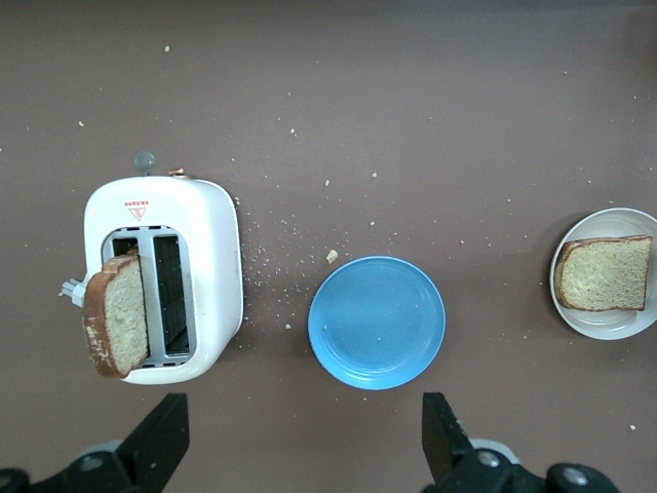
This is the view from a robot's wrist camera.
What's the approach-axis offset to the toast slice located at (115, 312) from the fingertips? Tell me briefly.
About 19.2 centimeters along the axis.
The toaster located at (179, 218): lateral and vertical shift needed to align the TCP? Tell me briefly.
Jog 14.5 centimeters left and 7.4 centimeters up.
How far sideways must you move the gripper to be aligned with the blue plate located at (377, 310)? Tell me briefly.
7.6 centimeters right, roughly.
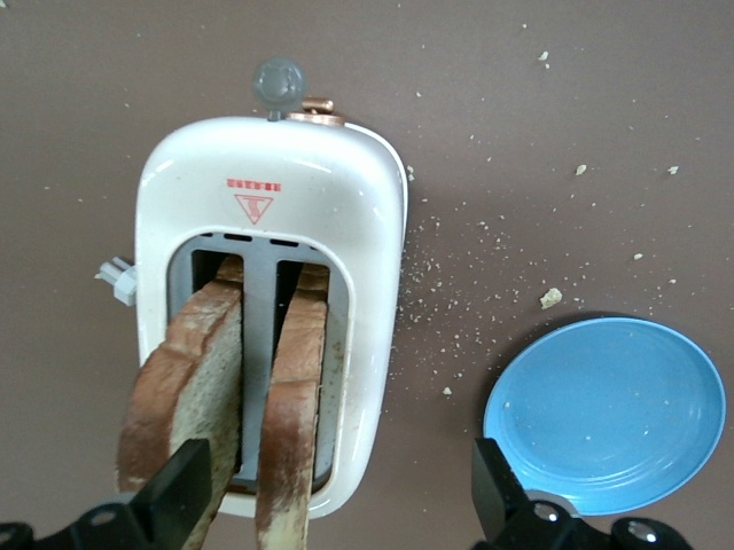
What's the approach-axis offset to the blue plate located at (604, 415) from the fingertips? Tell me briefly.
About 22.5 centimeters along the axis.
How far sideways must you move the gripper to be aligned with the blue plate? Tell me briefly.
22.0 centimeters right, roughly.
